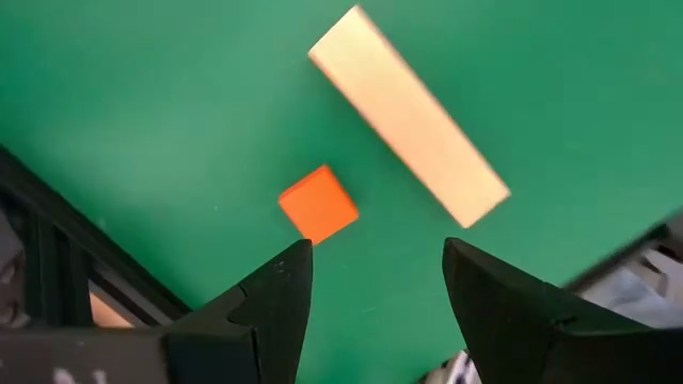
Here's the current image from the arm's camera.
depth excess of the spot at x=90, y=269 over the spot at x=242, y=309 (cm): 11.3
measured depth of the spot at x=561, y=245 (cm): 20.1
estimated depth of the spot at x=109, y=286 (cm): 18.0
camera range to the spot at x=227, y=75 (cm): 16.4
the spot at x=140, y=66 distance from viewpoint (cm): 16.1
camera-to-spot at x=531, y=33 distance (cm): 16.6
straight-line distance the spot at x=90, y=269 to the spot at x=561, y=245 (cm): 25.9
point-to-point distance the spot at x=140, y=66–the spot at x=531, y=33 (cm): 18.8
